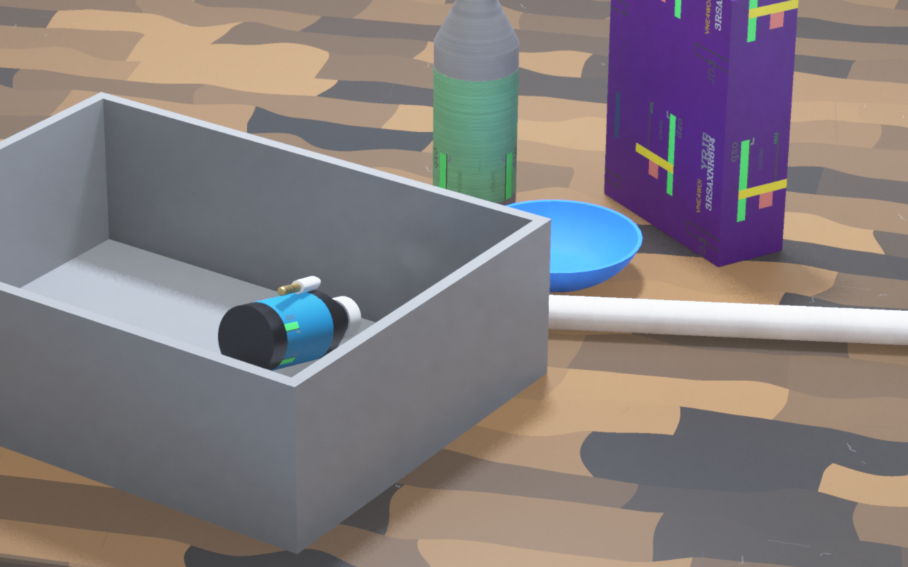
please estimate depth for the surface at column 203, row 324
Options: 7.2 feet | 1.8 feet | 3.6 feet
7.2 feet
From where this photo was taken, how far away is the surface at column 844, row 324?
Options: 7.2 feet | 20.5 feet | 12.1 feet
7.2 feet
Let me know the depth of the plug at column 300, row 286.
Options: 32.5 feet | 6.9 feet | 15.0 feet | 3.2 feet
6.9 feet
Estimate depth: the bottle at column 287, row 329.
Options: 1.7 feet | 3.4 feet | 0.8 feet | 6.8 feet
6.8 feet
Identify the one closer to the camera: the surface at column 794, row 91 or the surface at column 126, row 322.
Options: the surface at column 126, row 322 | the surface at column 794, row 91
the surface at column 126, row 322
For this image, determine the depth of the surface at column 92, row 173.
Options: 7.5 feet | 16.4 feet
7.5 feet
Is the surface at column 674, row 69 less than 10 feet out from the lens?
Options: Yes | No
Yes
